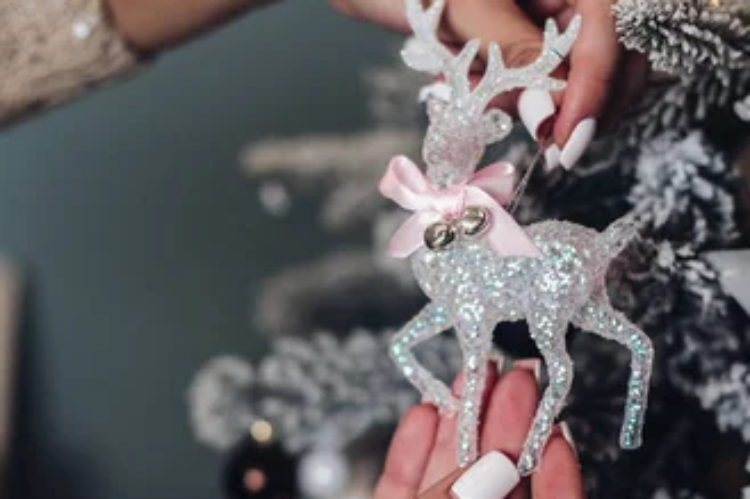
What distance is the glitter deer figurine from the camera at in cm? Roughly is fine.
approximately 50 centimeters

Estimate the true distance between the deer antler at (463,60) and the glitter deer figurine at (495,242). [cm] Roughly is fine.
approximately 6 centimeters

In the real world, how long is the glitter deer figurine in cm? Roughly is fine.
approximately 13 centimeters

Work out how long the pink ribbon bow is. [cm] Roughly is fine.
approximately 5 centimeters

